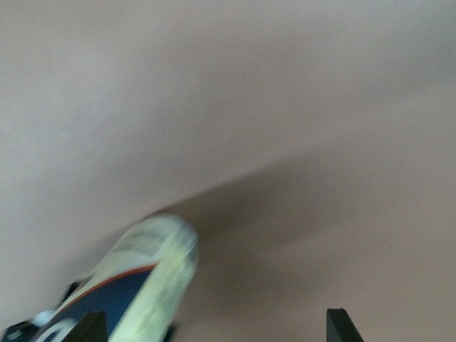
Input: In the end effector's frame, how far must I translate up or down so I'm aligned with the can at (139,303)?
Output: 3.8 cm down.
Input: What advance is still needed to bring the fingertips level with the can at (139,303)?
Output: 9.4 cm.
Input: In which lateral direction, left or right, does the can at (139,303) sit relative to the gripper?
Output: Left.
